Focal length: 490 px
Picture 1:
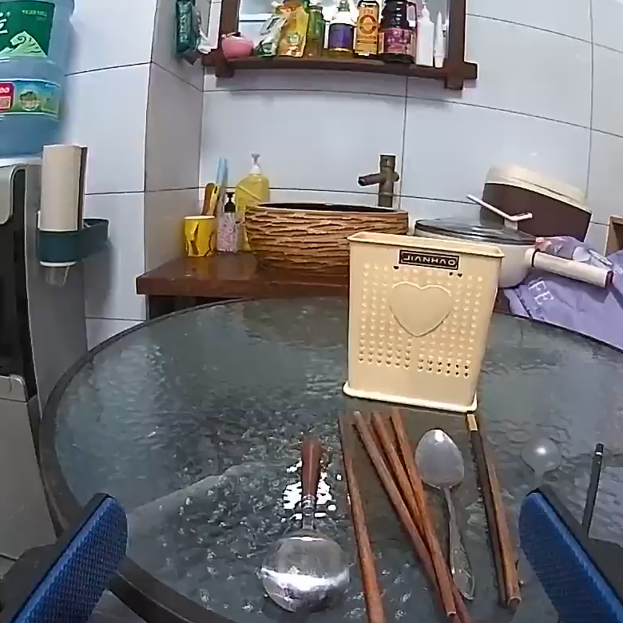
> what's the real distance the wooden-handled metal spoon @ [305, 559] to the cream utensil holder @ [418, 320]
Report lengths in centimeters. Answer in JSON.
{"answer_cm": 25.5}
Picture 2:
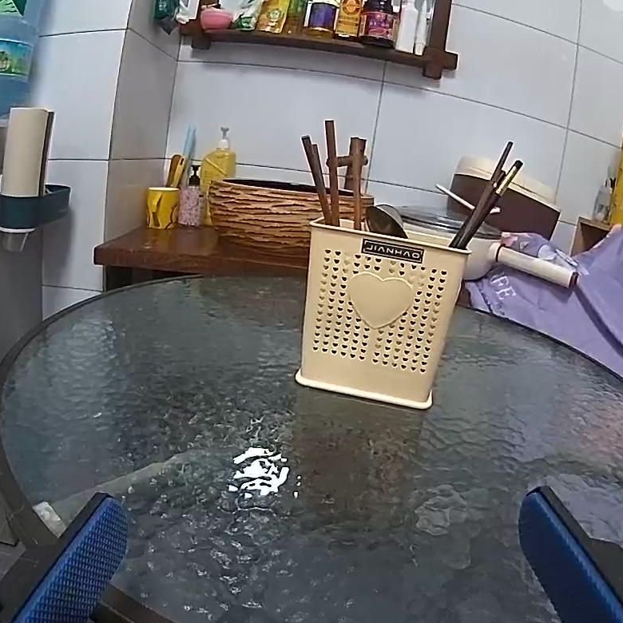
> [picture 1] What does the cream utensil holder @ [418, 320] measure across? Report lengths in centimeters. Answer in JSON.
{"answer_cm": 13.0}
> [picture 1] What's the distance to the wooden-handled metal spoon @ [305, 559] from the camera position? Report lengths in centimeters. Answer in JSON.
{"answer_cm": 25.5}
